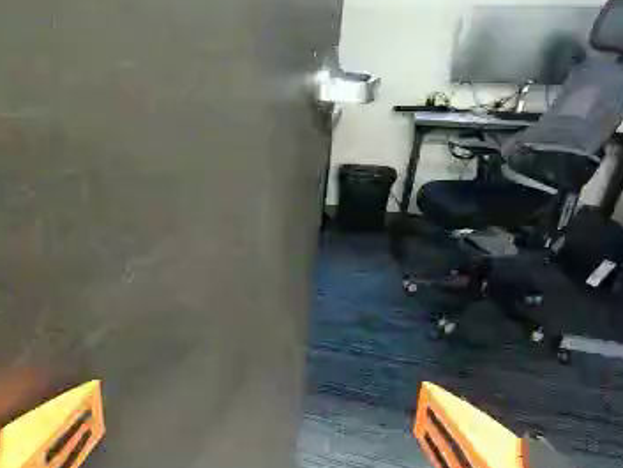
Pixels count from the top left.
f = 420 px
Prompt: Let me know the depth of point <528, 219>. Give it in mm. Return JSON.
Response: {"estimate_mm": 1743}

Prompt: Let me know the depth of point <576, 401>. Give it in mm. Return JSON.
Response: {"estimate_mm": 1520}

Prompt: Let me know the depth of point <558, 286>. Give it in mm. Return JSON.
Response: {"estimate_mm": 2376}

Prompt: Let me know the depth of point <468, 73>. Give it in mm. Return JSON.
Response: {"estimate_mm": 2692}

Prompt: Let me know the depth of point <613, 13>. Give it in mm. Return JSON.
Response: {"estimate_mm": 1776}

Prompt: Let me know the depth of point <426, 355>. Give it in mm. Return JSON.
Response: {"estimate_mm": 1687}

